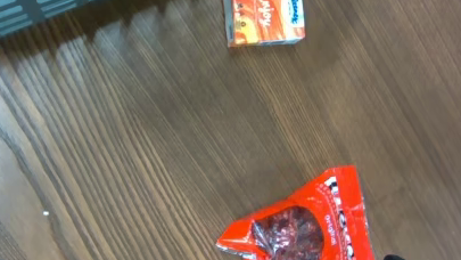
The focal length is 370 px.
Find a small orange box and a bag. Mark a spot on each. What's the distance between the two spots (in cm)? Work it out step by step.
Small orange box: at (264, 8), depth ≈ 34.6 cm
Bag: at (302, 240), depth ≈ 34.0 cm
Difference in the image plane ≈ 21.8 cm
Depth difference = 34.6 − 34.0 = 0.6 cm
Total distance = √(difference in the image plane² + depth difference²) = √(21.8² + 0.6²) = 21.8 cm
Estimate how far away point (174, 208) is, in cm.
35.9
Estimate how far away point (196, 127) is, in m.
0.362
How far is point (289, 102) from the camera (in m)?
0.384
